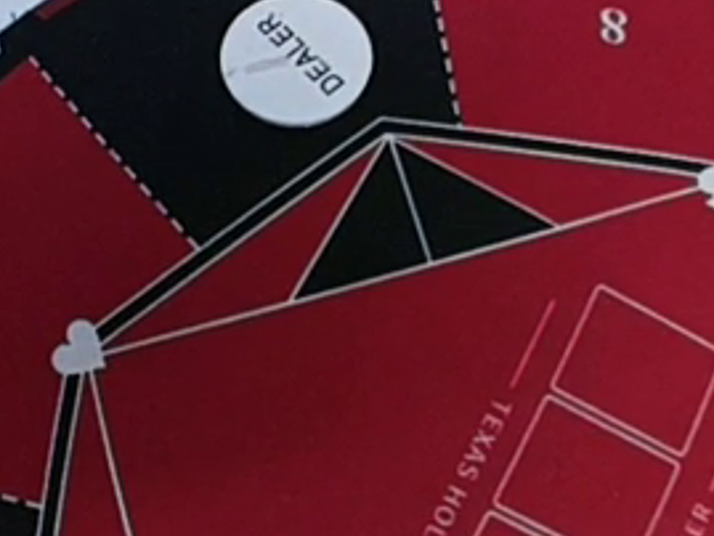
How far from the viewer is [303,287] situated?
25.7cm

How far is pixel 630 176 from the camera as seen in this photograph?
0.894 feet

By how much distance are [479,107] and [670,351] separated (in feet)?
0.311

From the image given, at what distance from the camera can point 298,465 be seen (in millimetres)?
242

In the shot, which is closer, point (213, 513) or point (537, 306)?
point (213, 513)

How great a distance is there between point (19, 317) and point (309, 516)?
0.101 m

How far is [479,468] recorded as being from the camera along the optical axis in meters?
0.244

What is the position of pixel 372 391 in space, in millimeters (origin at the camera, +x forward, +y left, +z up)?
(249, -4, -34)

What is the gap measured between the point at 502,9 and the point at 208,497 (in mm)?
179

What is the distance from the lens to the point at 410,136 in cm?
27.2

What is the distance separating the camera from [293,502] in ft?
0.785

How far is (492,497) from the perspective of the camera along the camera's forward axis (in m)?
0.242

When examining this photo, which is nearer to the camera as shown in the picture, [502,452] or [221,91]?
[502,452]

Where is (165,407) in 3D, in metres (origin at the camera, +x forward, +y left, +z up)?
(0.245, 0.053, -0.039)

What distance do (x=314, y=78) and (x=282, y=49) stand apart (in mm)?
15

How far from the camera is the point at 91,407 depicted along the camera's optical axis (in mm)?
244

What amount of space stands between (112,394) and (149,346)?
0.017 m

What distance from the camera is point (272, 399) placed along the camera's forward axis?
0.247m

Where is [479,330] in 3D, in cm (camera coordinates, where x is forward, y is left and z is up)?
(25.6, -3.5, -1.8)

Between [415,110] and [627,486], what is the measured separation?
0.424 ft
